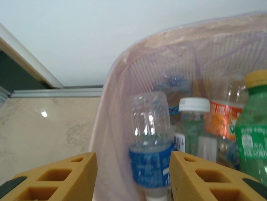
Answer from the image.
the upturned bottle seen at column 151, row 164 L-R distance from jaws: Right by 2.2 centimeters
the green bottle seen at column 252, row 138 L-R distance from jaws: Right by 11.5 centimeters
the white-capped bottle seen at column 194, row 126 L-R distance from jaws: Right by 7.8 centimeters
